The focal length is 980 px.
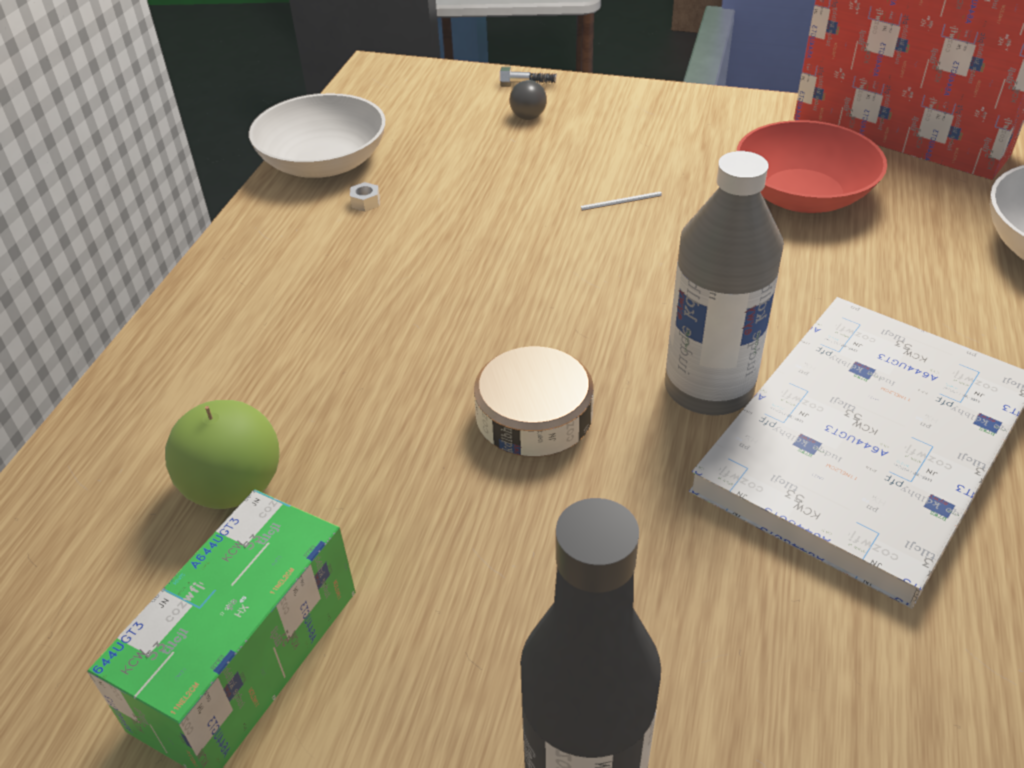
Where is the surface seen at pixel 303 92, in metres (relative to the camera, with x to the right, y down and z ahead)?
(-0.639, -0.894, 2.994)

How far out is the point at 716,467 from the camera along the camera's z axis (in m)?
0.648

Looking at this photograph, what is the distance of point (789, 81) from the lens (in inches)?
100.30

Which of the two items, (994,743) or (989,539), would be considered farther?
(989,539)

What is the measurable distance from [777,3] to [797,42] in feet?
0.375

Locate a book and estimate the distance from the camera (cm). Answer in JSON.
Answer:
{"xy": [866, 447], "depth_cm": 65.6}

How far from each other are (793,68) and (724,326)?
2107 millimetres

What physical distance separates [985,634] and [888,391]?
0.185m

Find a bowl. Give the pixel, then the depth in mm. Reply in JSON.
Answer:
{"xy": [815, 164], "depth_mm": 936}

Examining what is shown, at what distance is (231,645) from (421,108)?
0.699 meters

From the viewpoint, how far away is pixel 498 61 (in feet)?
10.193

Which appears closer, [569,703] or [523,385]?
[569,703]

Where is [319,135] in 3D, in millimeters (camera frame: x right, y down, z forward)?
(-198, -256, 1007)

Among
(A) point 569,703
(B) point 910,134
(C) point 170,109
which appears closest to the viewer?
(A) point 569,703

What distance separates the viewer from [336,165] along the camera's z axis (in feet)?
3.021

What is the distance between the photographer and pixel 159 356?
0.775 m

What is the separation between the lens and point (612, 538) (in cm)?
34.9

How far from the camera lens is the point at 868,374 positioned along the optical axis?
70.7 centimetres

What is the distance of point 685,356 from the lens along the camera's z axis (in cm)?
68.6
